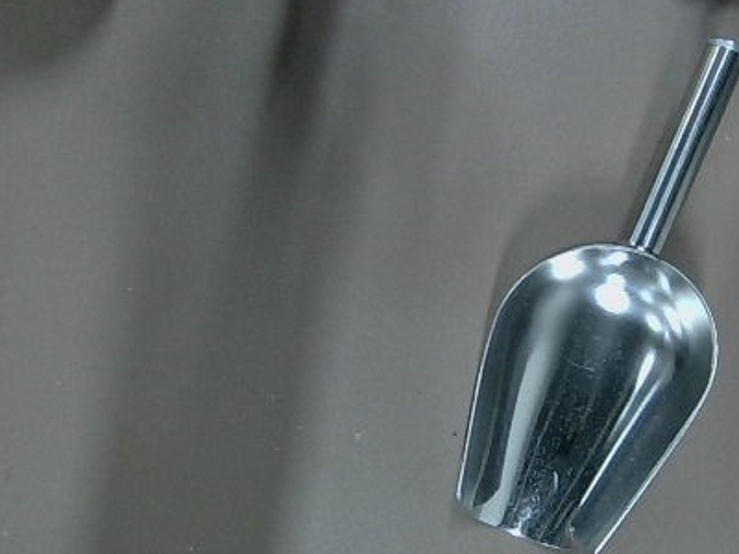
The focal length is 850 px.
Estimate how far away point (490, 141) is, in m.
0.403
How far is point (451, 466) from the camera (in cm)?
40.2
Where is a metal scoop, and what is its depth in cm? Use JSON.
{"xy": [601, 349], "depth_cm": 37.7}
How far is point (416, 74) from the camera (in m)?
0.402
